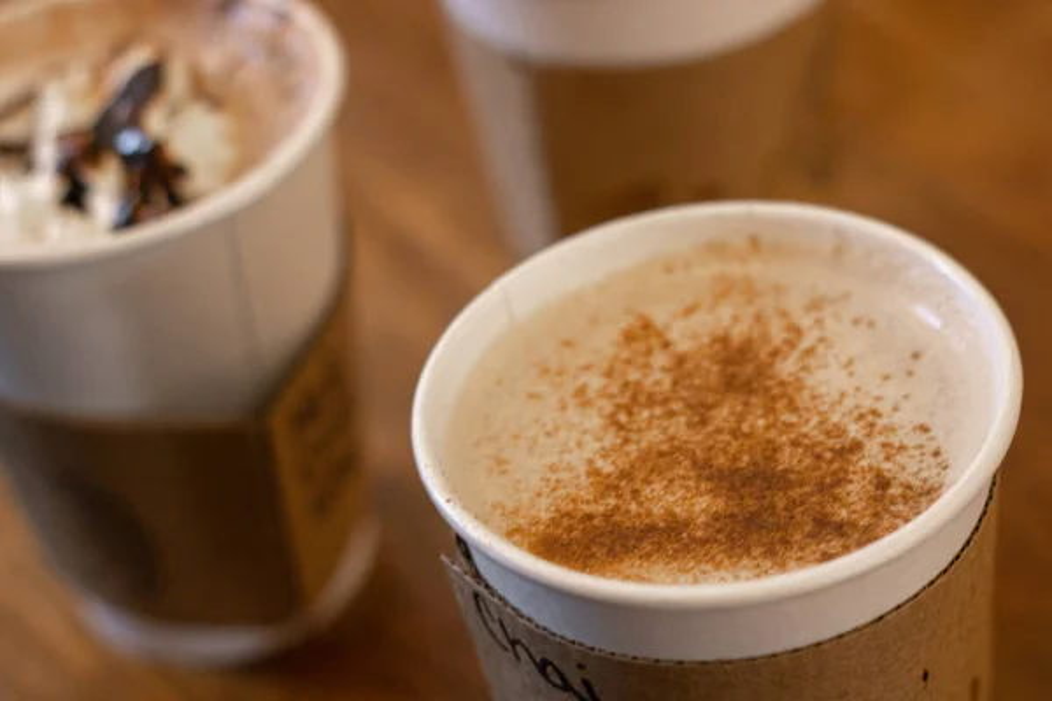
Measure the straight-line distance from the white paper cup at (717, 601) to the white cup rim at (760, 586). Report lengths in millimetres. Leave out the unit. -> 7
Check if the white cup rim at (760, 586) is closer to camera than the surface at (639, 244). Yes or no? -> yes
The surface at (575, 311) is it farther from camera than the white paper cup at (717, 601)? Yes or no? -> yes
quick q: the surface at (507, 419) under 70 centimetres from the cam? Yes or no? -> yes
